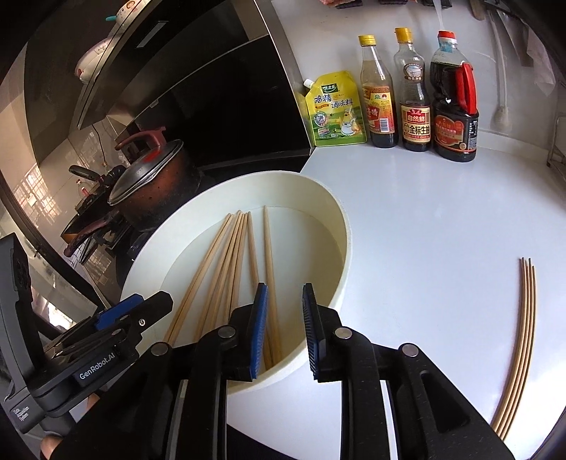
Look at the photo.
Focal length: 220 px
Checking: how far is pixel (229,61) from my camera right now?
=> Approx. 13.7 inches.
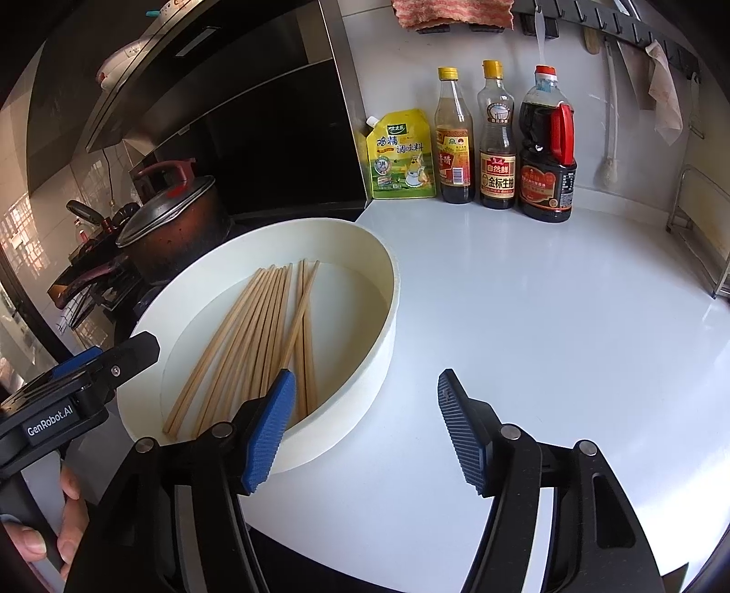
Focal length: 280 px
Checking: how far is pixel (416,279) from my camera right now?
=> Approx. 12.9 inches.
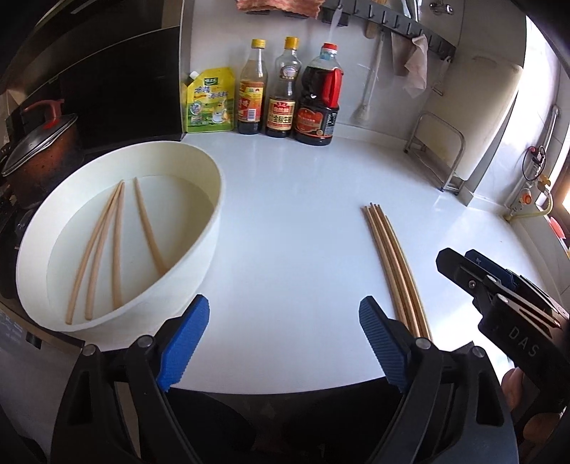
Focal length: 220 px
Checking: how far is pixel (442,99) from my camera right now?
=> Approx. 16.0 inches.
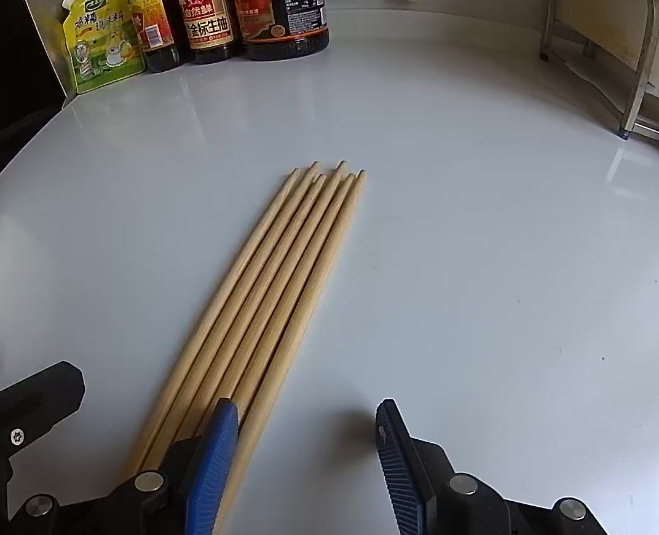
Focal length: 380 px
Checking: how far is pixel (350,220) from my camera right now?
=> Approx. 7.4 inches.
